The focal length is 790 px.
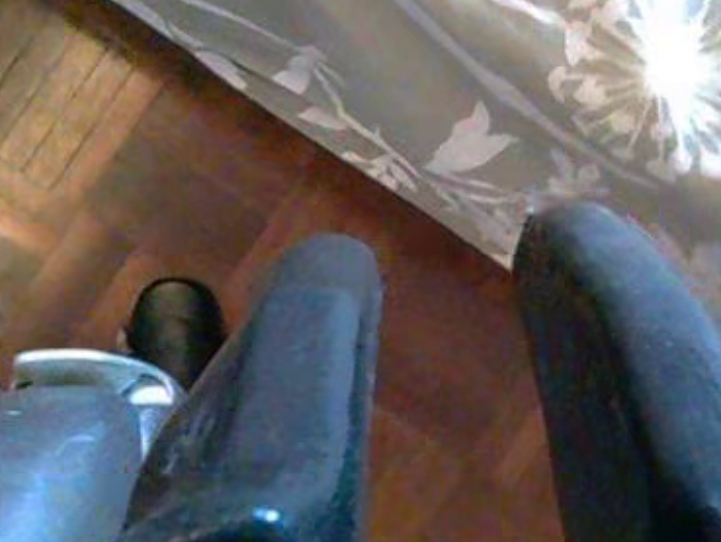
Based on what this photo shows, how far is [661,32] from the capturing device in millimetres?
246

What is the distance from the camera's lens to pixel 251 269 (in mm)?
658

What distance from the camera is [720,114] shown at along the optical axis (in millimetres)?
255

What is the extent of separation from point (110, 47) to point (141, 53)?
0.024 meters

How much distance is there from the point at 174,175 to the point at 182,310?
0.356ft

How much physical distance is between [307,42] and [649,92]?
0.149 m

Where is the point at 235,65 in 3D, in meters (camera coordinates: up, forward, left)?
(0.105, 0.420, 0.064)

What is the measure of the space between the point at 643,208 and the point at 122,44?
1.553ft

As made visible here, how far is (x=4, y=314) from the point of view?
66.0 cm

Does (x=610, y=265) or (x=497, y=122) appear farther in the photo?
(x=497, y=122)

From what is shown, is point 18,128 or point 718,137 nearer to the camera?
point 718,137

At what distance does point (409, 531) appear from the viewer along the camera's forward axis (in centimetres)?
68.5

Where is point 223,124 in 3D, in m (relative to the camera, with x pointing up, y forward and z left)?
(0.115, 0.646, 0.107)

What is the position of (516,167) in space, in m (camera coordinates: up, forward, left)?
(0.044, 0.335, -0.067)

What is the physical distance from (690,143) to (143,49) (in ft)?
1.601

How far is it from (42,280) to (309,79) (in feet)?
1.240

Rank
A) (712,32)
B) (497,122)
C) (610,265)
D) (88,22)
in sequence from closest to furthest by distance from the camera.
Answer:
(610,265) < (712,32) < (497,122) < (88,22)

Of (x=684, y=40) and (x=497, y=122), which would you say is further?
(x=497, y=122)

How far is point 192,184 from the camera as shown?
0.652m

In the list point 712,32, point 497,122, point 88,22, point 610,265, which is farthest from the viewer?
point 88,22

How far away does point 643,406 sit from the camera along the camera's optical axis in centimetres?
6.0

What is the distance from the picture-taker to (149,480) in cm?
6.4

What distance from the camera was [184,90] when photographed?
644mm
